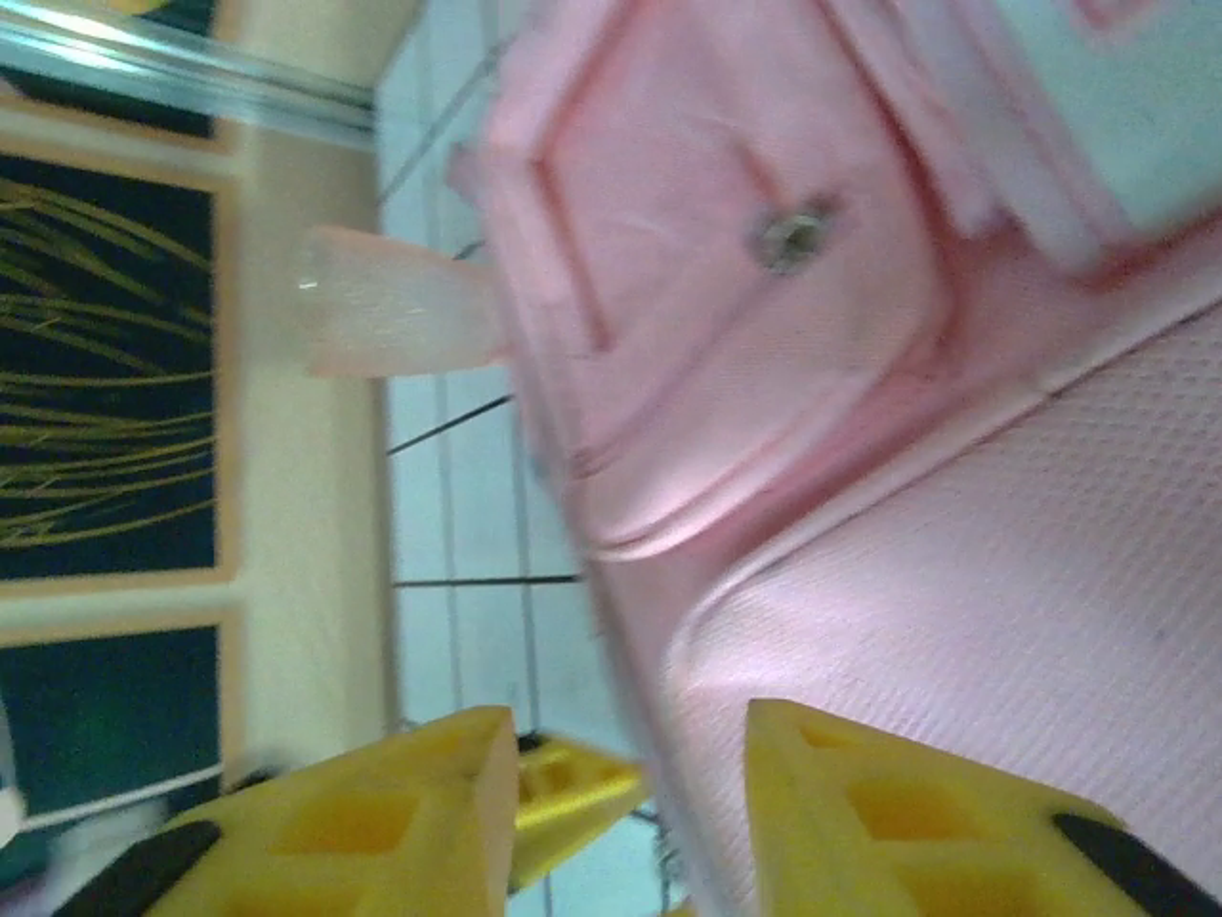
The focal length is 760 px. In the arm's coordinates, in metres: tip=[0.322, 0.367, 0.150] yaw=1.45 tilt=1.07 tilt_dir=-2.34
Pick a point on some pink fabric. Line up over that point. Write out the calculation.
Pink fabric: pixel (957, 574)
Going straight down, the gripper lands at: (911, 686)
Gap right in the picture ≈ 0.012 m
Gap up in the picture ≈ 0.019 m
Picture right, in the arm's axes = (cos(yaw), sin(yaw)) = (cos(1.45), sin(1.45)) = (0.121, 0.993)
Picture up, in the arm's axes = (-sin(yaw), cos(yaw)) = (-0.993, 0.121)
Move = gap right * picture right + gap up * picture up = 0.012 * (0.121, 0.993) + 0.019 * (-0.993, 0.121) = (-0.017, 0.014) m
New position = tip + move = (0.322, 0.367) + (-0.017, 0.014) = (0.305, 0.381) m
Distance to move = sqrt((-0.017)^2 + 0.014^2) = 0.022 m
Lined up already (within 0.02 m)? 0.022 >= 0.02, so no
